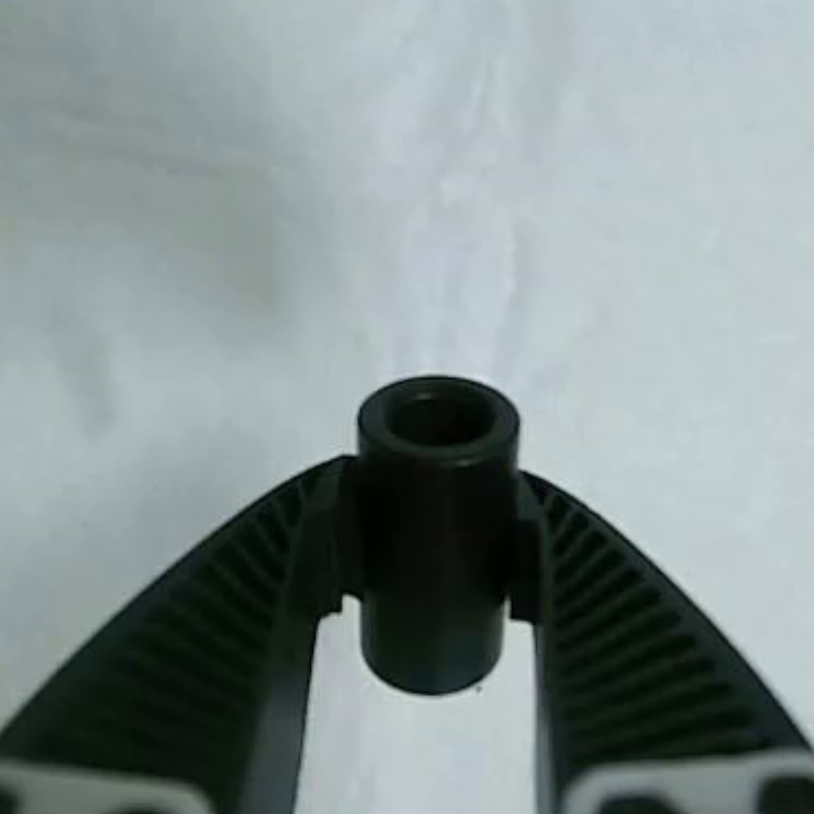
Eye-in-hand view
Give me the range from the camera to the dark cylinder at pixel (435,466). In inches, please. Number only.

4.7

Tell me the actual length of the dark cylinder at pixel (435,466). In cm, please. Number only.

4.3

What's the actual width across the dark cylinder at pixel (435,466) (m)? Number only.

0.020

